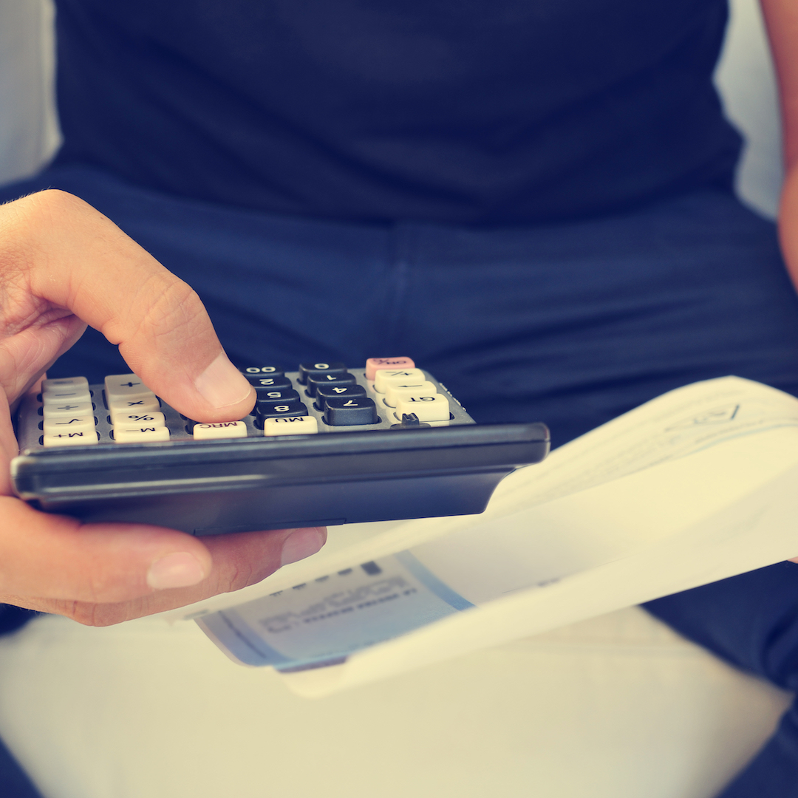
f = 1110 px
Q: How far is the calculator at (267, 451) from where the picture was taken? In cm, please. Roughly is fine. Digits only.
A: 24
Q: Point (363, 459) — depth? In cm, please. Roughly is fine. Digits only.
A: 24
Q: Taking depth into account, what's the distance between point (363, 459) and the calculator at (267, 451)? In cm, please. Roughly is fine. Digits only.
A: 2
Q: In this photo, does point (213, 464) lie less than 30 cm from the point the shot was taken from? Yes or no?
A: yes
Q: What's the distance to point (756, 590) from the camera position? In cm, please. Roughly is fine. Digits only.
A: 33
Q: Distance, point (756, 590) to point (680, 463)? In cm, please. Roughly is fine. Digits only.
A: 6
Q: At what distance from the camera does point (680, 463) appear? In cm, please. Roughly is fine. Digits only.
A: 30
